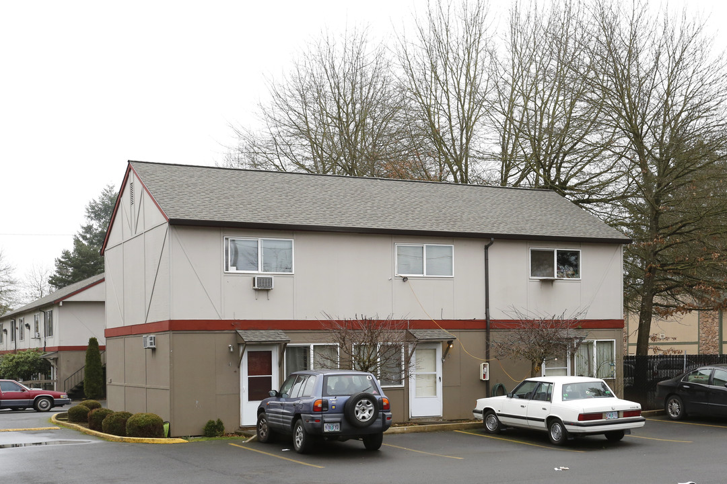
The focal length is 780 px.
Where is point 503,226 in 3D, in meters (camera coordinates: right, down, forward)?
(4.28, -0.48, 23.95)

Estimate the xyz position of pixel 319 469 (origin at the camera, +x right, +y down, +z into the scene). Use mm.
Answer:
(-794, 4105, 14141)

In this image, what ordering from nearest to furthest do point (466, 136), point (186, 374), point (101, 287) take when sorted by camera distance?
1. point (186, 374)
2. point (466, 136)
3. point (101, 287)

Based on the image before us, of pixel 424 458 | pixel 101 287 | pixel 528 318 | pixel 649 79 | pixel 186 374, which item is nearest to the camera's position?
pixel 424 458

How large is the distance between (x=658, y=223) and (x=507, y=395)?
1373 cm

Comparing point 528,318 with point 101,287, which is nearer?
point 528,318

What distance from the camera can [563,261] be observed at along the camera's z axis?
24281mm

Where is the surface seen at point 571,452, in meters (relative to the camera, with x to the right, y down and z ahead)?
(4.33, 4.40, 16.36)

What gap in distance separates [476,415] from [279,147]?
23089 mm

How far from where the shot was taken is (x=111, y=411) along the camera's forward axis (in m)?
21.0

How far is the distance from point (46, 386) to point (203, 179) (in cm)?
2442

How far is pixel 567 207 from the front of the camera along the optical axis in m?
27.2

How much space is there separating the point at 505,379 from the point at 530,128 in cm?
1371

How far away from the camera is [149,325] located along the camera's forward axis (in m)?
21.1

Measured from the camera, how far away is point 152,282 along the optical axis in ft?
69.3

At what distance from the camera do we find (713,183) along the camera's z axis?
1122 inches

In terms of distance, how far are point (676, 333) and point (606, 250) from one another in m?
34.0

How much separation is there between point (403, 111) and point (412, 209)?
14.4 meters

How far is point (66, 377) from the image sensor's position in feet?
137

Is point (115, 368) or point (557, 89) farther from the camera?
point (557, 89)

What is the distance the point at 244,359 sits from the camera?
66.3 ft

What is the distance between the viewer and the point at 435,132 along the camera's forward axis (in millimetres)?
35938
